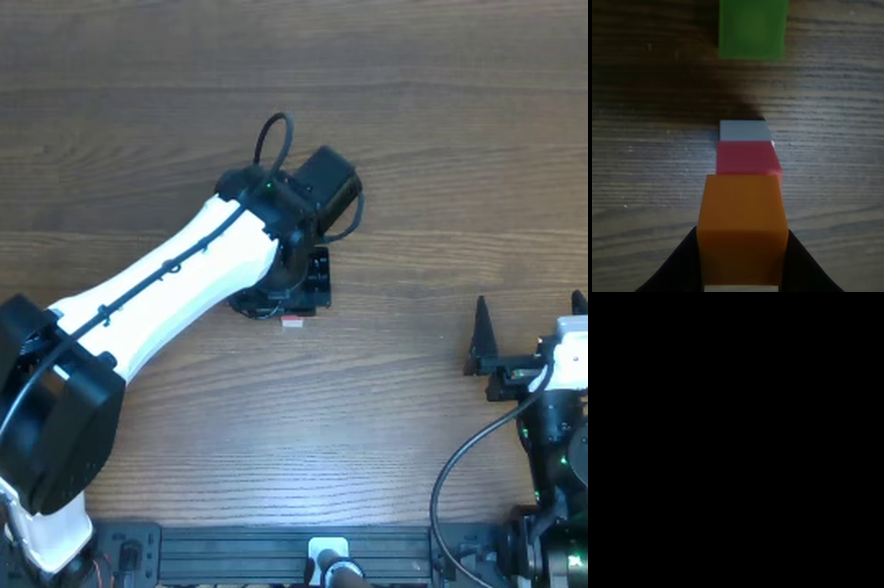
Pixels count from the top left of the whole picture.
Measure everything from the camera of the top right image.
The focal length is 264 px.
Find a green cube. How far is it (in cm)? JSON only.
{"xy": [753, 28], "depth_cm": 10.3}
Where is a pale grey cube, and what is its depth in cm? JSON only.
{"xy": [745, 130], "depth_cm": 13.5}
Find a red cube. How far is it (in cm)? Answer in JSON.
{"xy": [745, 158], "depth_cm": 11.1}
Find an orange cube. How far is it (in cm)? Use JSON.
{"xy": [742, 223], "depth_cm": 8.1}
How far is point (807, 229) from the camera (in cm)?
18.6
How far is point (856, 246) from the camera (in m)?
0.196
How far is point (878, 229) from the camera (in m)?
0.190
